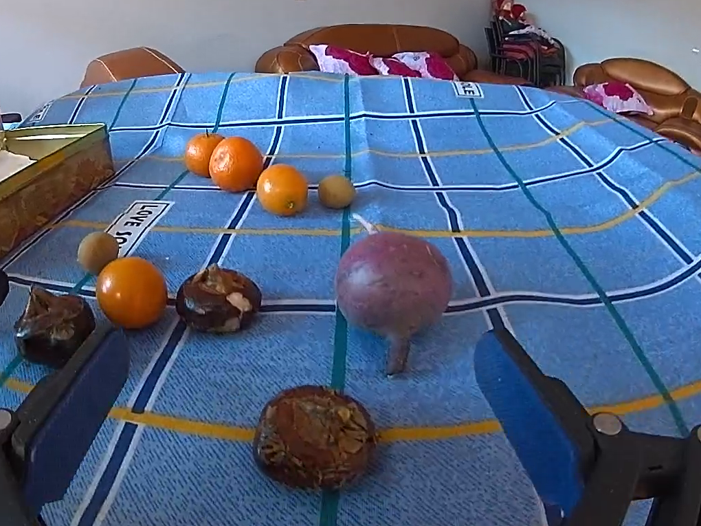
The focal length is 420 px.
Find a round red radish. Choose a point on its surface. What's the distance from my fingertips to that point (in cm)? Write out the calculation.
Where the fingertips would meet: pixel (303, 325), depth ~ 12.9 cm
Round red radish: pixel (392, 283), depth ~ 16.4 cm
Forward = object depth - fingertip depth = 16.4 - 12.9 = 3.5 cm
Right of the fingertips ~ 3.6 cm
Down from the fingertips ~ -0.7 cm
Straight-line distance = sqrt(forward**2 + right**2 + down**2) = sqrt(3.5**2 + 3.6**2 + (-0.7)**2) = 5.1 cm
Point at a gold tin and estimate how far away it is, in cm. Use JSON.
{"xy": [71, 156], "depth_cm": 33.6}
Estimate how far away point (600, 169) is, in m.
0.306
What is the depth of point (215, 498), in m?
0.115
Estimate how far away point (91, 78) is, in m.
1.641
